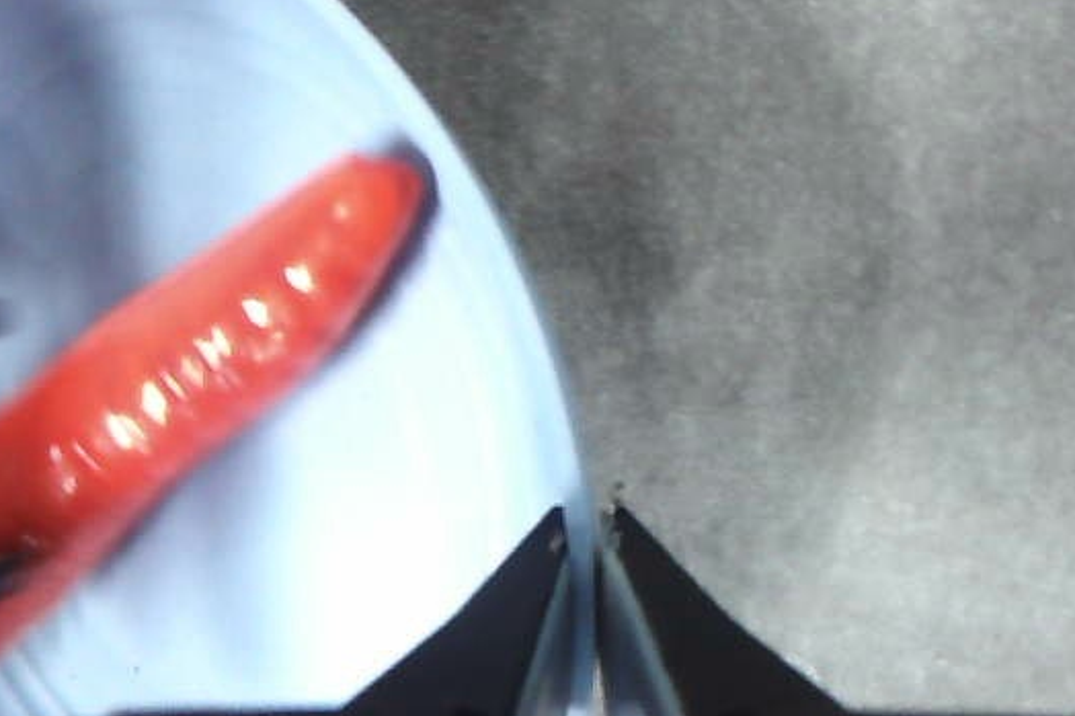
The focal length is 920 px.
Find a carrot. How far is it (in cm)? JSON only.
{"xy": [204, 378], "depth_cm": 16.0}
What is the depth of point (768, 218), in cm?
19.2
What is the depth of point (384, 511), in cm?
16.5
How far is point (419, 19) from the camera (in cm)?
22.9
